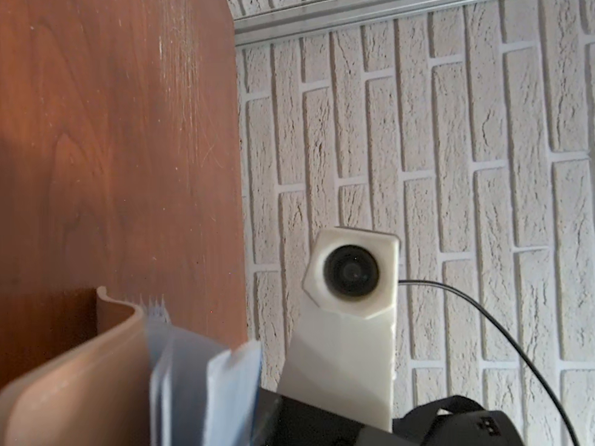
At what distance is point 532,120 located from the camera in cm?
67.8

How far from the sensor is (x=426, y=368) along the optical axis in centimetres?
66.0

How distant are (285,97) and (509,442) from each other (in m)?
0.56

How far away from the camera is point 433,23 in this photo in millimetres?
695

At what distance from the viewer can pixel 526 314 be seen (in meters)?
0.66

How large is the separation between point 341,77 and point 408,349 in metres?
0.41

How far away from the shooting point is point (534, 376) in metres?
0.65

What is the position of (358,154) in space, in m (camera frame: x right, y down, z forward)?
(0.083, -0.096, 0.685)

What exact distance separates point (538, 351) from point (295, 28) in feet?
1.85

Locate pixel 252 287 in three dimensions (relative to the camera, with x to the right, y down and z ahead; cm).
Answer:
(-7.9, 10.2, 67.6)

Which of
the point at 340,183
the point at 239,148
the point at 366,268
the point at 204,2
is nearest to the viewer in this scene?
the point at 366,268

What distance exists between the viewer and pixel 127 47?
0.23 meters

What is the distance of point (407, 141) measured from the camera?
685 mm

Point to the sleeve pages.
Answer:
[183,420]

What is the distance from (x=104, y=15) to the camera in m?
0.21

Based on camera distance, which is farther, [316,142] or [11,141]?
[316,142]

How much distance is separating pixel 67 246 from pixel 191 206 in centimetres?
19.9

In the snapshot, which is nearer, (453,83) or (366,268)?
(366,268)
